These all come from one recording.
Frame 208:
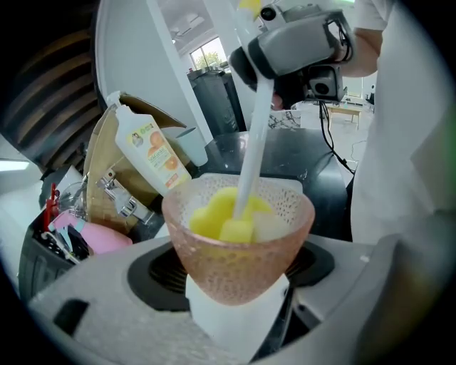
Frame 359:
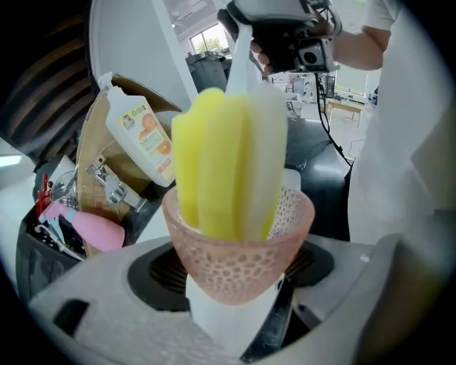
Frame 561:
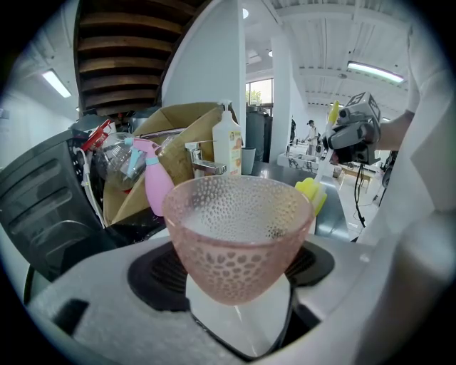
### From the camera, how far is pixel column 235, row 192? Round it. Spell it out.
ten centimetres

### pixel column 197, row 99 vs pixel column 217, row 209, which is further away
pixel column 197, row 99

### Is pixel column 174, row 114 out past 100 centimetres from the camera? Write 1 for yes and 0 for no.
0

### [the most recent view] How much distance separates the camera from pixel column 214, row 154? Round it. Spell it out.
thirty-seven centimetres

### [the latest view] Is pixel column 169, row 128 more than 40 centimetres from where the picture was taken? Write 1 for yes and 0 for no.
1

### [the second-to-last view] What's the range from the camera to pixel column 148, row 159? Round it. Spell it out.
twenty centimetres

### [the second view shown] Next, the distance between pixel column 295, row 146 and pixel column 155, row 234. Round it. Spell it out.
thirty-nine centimetres

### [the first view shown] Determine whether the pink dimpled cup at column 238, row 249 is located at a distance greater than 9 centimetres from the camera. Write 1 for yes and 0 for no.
0

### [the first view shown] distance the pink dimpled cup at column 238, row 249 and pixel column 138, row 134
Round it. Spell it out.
twenty-seven centimetres

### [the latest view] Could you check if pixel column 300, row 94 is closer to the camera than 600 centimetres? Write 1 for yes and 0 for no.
1

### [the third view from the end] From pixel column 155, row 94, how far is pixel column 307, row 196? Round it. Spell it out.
one hundred ten centimetres

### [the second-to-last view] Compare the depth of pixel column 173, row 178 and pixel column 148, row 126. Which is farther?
pixel column 173, row 178

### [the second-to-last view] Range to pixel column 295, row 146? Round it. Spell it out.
twenty-five centimetres

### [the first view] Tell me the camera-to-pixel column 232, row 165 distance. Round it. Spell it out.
thirty-three centimetres

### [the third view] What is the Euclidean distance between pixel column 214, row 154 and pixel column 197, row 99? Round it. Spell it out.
one hundred eleven centimetres

